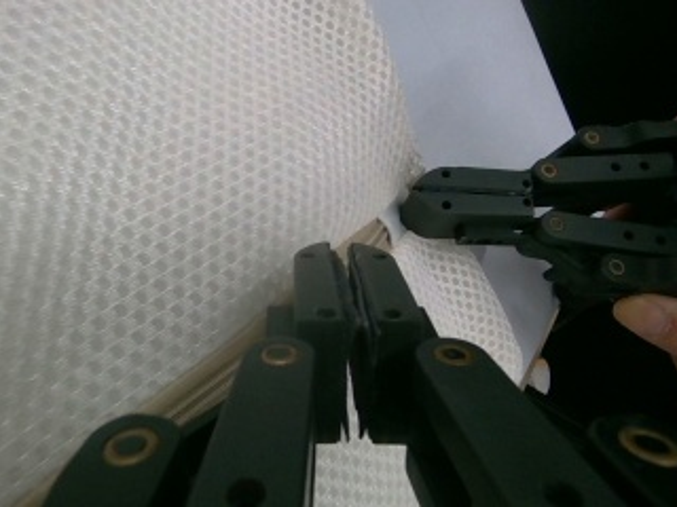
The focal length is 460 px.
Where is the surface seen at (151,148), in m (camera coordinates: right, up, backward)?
(-0.045, 0.025, -0.105)

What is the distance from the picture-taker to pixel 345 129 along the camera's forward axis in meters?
0.149

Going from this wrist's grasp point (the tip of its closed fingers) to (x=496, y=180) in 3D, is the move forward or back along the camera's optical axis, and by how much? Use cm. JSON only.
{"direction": "forward", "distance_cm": 4.5}

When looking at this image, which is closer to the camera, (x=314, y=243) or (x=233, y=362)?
(x=233, y=362)

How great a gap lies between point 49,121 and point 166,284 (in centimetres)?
4.2

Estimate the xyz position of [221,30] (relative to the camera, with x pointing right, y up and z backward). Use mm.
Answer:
(-33, 63, -126)

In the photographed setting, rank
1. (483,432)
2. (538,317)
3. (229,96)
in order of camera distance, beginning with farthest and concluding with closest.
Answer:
1. (538,317)
2. (229,96)
3. (483,432)

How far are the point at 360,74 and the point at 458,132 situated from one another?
0.073 metres

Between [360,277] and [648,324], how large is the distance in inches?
4.69

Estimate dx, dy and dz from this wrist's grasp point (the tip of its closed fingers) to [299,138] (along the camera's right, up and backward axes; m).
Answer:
(-0.011, 0.042, -0.021)

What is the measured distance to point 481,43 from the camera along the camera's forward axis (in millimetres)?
247

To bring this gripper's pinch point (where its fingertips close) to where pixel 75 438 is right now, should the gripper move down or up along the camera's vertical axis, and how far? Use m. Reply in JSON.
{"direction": "down", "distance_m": 0.028}

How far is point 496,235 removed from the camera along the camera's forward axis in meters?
0.162

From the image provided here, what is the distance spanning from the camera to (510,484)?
0.050m

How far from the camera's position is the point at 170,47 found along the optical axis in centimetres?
11.4

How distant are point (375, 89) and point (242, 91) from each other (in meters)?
0.052

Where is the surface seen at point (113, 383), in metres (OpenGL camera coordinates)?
(-0.046, -0.027, -0.089)

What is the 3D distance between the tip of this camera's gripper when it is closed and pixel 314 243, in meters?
0.020

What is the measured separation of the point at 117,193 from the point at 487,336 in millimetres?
134

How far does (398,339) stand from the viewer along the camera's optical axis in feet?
0.259

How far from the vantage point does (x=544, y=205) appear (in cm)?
17.3

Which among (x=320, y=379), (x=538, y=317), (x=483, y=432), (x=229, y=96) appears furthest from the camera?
(x=538, y=317)

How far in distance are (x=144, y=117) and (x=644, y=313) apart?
16.5 centimetres

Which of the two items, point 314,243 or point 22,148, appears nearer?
point 22,148

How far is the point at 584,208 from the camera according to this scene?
6.88 inches

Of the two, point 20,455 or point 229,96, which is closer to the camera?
point 20,455

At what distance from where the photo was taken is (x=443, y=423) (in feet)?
0.206
